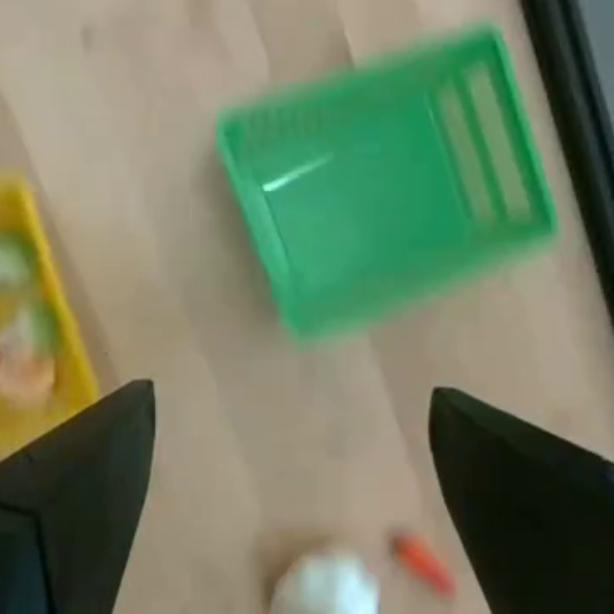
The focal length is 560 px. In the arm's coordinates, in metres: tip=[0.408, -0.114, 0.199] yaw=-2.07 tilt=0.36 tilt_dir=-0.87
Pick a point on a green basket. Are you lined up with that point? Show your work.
Green basket: at (384, 176)
Where the gripper would land: (217, 337)
Gap right in the picture ≈ 0.096 m
Gap up in the picture ≈ 0.092 m
Picture right, in the arm's axes = (cos(yaw), sin(yaw)) = (cos(-2.07), sin(-2.07)) = (-0.479, -0.878)
Picture up, in the arm's axes = (-sin(yaw), cos(yaw)) = (0.878, -0.479)
Move = gap right · picture right + gap up · picture up = 0.096 · (-0.479, -0.878) + 0.092 · (0.878, -0.479) = (0.035, -0.128) m
Target = tip + move = (0.408, -0.114) + (0.035, -0.128) = (0.443, -0.242) m
Distance to move = √(0.035² + (-0.128)²) = 0.133 m
Lined up (within 0.02 m)? 0.133 ≥ 0.02, so no
